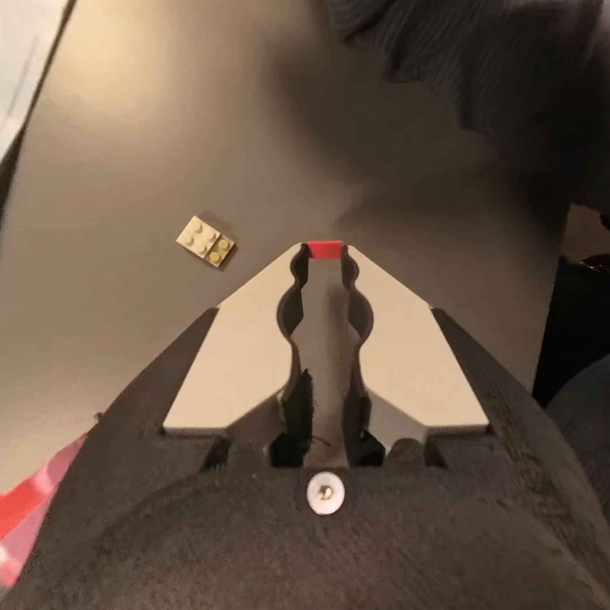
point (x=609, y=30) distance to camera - 4.7 in
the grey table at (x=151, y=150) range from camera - 6.5 in
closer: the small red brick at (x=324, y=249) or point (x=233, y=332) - point (x=233, y=332)
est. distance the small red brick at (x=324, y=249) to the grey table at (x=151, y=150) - 4.2 in
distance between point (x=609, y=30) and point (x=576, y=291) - 9.9 in
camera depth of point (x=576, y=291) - 11.7 in
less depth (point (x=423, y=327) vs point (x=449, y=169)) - point (x=423, y=327)
